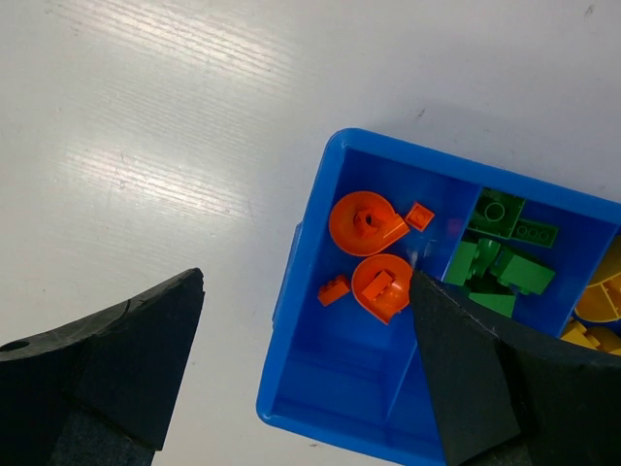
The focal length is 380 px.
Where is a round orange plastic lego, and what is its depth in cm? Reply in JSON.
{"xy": [380, 281], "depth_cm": 28.2}
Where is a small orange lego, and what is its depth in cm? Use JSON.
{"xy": [419, 217], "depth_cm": 27.5}
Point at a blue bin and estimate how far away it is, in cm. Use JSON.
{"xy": [343, 383], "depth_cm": 29.3}
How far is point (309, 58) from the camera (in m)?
0.26
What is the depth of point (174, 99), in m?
0.28
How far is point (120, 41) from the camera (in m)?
0.27
